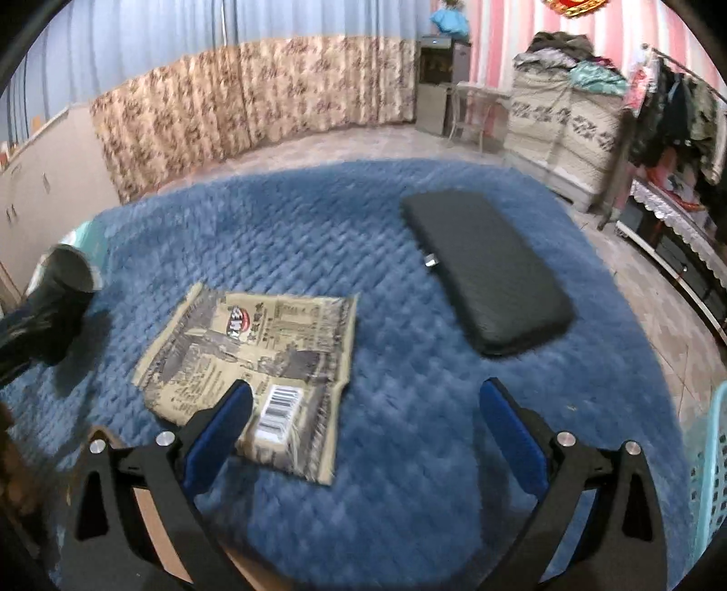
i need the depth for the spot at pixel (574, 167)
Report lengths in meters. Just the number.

1.25

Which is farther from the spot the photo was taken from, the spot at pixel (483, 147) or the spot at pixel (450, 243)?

spot at pixel (483, 147)

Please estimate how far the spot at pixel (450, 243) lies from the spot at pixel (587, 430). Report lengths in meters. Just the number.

0.15

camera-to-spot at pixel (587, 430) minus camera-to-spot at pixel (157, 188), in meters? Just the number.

-1.49

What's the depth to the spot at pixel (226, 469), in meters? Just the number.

0.10

